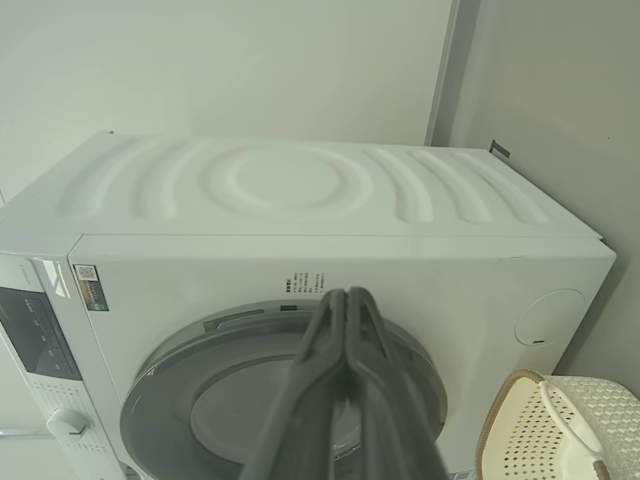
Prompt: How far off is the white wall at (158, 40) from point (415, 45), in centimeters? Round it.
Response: Roughly 54 cm.

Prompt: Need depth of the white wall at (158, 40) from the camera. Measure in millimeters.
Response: Roughly 815 mm.

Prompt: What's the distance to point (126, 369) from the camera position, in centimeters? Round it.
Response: Roughly 44 cm.

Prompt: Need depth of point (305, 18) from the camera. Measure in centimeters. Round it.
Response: Roughly 84 cm.

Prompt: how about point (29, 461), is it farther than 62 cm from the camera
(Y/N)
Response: Y.

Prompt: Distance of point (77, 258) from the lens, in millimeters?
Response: Roughly 376 mm.

